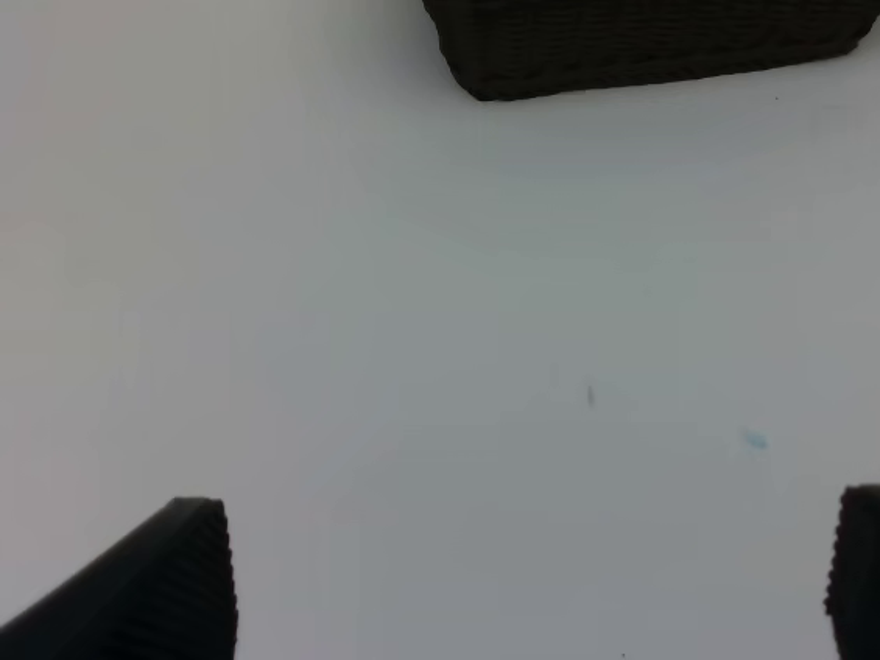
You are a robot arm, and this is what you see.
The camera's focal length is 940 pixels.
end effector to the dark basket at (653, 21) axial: 0.37 meters.
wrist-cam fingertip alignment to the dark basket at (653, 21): Right by 0.07 meters / up by 0.02 meters.
